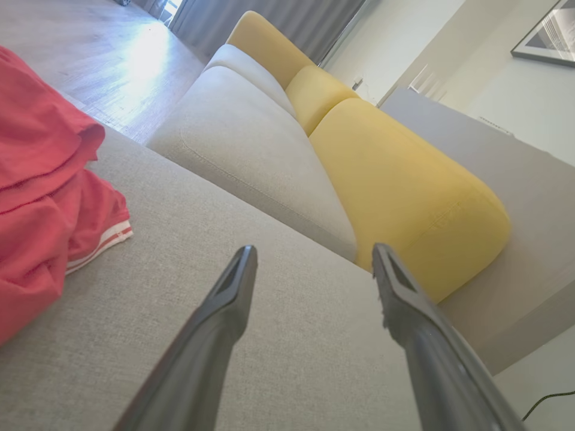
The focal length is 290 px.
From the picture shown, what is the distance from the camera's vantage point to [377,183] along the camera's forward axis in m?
0.954

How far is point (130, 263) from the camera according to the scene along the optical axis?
9.78 inches

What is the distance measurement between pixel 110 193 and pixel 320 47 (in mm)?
3800

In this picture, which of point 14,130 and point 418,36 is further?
point 418,36

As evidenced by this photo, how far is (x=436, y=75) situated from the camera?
1792 mm

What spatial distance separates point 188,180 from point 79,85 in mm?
1110

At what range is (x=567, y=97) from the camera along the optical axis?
1140 mm

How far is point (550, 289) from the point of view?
67.6cm

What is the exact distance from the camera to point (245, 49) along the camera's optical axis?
263.9cm

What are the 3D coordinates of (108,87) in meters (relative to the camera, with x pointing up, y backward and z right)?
(0.554, -1.329, -0.772)

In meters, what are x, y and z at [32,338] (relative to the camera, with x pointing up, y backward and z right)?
(-0.071, -0.172, -0.147)

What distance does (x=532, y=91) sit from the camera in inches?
51.26

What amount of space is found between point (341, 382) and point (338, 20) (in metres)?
3.894

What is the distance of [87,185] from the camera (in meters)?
0.223

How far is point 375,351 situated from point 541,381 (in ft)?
2.783

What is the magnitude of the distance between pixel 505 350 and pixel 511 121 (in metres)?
1.089

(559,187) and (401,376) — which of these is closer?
(401,376)

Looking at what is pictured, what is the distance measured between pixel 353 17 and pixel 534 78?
257.3 cm

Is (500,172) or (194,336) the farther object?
(500,172)

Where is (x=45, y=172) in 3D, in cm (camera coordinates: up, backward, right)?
(2.5, -18.3, -14.4)

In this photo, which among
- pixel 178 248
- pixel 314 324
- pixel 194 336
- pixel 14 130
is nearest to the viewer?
pixel 194 336

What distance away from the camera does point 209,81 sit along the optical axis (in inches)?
43.44

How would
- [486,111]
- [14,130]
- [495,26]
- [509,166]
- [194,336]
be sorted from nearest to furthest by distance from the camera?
[194,336]
[14,130]
[509,166]
[486,111]
[495,26]
